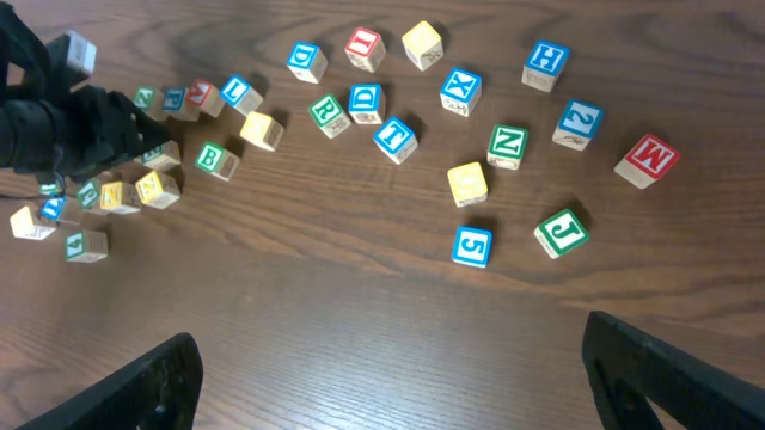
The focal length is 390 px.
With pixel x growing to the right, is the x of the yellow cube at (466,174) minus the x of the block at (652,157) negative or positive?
negative

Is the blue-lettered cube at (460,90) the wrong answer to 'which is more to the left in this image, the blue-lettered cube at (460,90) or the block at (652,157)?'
no

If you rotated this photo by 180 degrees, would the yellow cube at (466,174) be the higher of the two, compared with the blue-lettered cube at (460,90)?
yes

